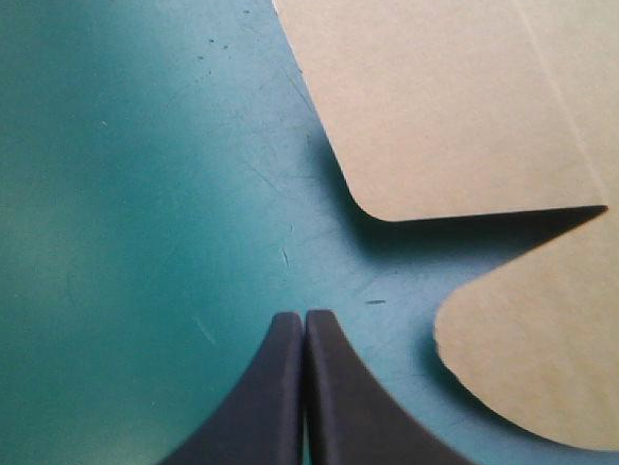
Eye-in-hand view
<question>Work out how far the spot at (x=125, y=330) is from the spot at (x=287, y=290).
[A] 0.032 m [B] 0.020 m [C] 0.052 m [D] 0.086 m</question>
<answer>D</answer>
<question>I'm checking: the spot at (x=217, y=37) further than 0.14 m from the camera?
[A] No [B] Yes</question>
<answer>B</answer>
<question>Camera distance of the spot at (x=254, y=275)?
[A] 0.396 m [B] 0.276 m</question>
<answer>B</answer>
